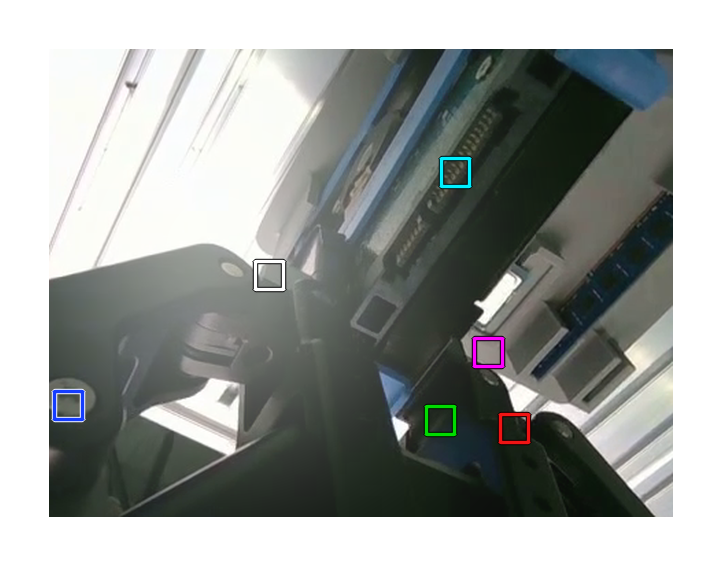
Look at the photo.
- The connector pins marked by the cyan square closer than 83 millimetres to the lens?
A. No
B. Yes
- A
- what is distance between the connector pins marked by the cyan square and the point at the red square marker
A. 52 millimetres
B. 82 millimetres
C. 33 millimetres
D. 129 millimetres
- A
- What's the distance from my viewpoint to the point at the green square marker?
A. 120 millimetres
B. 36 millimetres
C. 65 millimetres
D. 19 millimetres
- A
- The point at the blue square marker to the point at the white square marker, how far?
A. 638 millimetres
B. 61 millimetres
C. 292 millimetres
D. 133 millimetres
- B
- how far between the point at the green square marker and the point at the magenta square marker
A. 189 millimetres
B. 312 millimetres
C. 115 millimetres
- A
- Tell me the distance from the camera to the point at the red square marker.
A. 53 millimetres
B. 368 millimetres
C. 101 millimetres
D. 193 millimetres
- C
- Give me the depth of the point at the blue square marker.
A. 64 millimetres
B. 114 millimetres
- A
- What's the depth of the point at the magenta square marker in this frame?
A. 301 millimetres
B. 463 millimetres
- A
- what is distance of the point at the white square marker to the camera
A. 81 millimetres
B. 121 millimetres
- B
